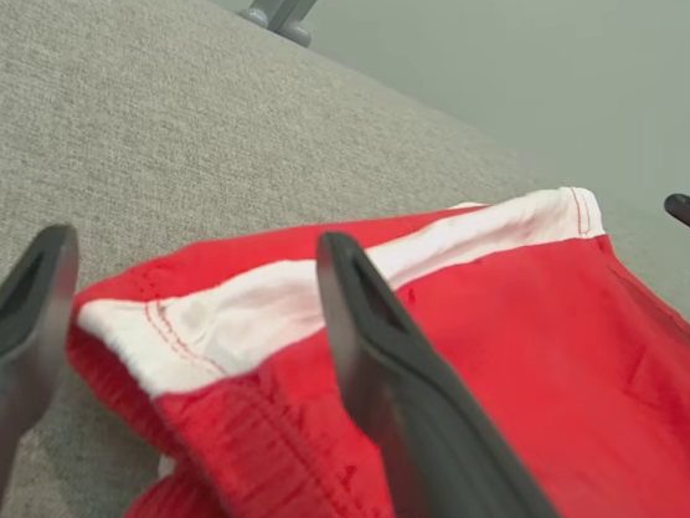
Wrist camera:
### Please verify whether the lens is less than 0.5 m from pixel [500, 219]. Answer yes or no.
yes

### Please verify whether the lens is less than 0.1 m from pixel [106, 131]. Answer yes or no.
no

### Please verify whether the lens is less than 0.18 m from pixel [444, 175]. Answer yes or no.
no

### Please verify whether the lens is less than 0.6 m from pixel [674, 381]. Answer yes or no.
yes

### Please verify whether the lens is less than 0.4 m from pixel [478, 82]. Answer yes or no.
no

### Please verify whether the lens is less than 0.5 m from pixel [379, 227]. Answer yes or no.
yes

